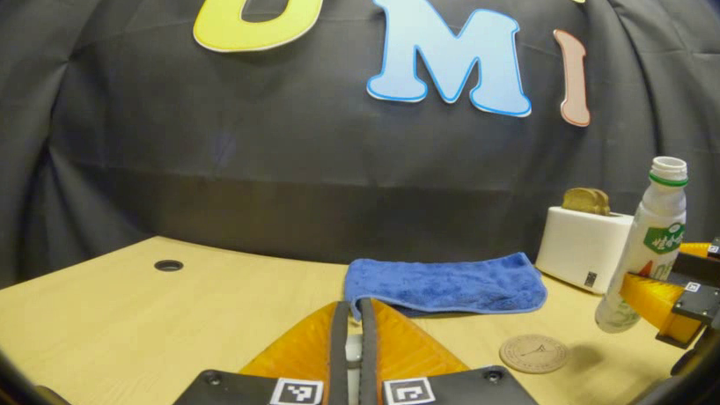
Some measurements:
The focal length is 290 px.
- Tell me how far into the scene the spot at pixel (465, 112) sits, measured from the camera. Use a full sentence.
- Along the camera's viewing axis, the spot at pixel (465, 112) is 55.8 cm out.
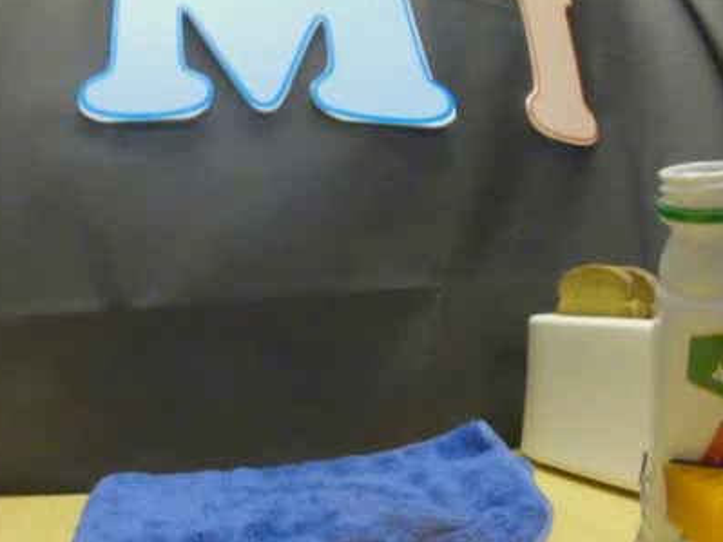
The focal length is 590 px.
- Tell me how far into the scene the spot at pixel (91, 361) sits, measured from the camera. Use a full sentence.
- Along the camera's viewing axis, the spot at pixel (91, 361) is 48.4 cm out.
